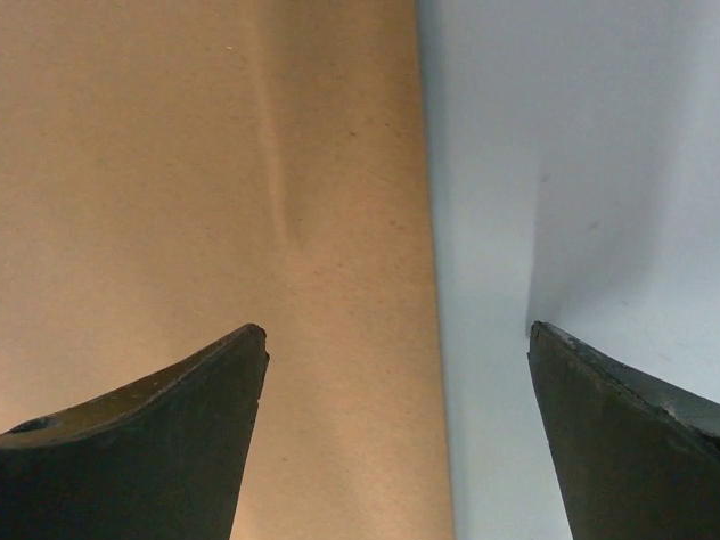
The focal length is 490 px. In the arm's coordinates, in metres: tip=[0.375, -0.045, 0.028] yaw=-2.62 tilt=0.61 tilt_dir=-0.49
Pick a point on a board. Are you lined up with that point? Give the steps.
Board: pixel (139, 171)
Spot straight below the gripper: (410, 313)
Error right in the image ≈ -0.105 m
Error up in the image ≈ 0.041 m
Image right, in the arm's axes = (cos(yaw), sin(yaw)) = (cos(-2.62), sin(-2.62)) = (-0.867, -0.498)
Image up, in the arm's axes = (-sin(yaw), cos(yaw)) = (0.498, -0.867)
Move = error right * image right + error up * image up = -0.105 * (-0.867, -0.498) + 0.041 * (0.498, -0.867) = (0.111, 0.017) m
New position = tip + move = (0.375, -0.045) + (0.111, 0.017) = (0.486, -0.028) m
Length of the move = sqrt(0.111^2 + 0.017^2) = 0.112 m
Lined up (within 0.02 m)? 0.112 >= 0.02, so no
